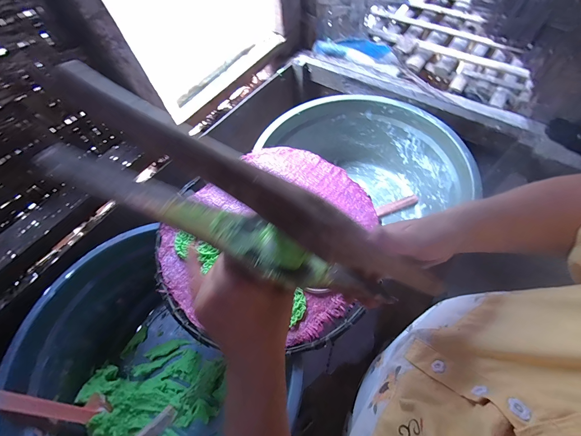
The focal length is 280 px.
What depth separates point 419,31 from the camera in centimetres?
79.9

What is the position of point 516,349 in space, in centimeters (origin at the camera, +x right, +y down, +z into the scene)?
(17.3, 10.1, 21.1)

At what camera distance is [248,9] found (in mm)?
774

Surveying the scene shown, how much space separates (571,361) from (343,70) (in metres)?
0.647

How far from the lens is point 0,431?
35.1 centimetres

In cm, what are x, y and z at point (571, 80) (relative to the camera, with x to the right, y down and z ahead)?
(57.1, -27.9, 56.0)

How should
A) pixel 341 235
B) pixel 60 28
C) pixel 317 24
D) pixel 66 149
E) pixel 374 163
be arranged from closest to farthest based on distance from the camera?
pixel 341 235
pixel 60 28
pixel 66 149
pixel 374 163
pixel 317 24

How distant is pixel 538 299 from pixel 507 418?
0.108m

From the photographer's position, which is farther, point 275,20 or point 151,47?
point 151,47

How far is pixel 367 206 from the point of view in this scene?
46.4cm

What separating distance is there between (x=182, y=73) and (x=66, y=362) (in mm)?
855

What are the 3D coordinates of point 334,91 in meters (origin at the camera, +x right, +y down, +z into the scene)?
(0.112, -0.325, 0.711)

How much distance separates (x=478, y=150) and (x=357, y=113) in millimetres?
266

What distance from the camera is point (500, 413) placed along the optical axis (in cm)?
18.3

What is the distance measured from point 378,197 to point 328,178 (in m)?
0.235

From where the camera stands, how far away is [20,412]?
36.9 cm

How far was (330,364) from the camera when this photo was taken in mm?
506

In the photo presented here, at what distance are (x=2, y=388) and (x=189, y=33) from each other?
0.929 meters

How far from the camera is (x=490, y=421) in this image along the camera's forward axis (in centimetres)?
18.2

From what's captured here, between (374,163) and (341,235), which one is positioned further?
(374,163)

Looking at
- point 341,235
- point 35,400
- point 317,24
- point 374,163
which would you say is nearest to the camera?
point 341,235

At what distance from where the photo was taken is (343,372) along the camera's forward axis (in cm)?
50.1

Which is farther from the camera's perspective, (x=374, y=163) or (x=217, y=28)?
(x=217, y=28)
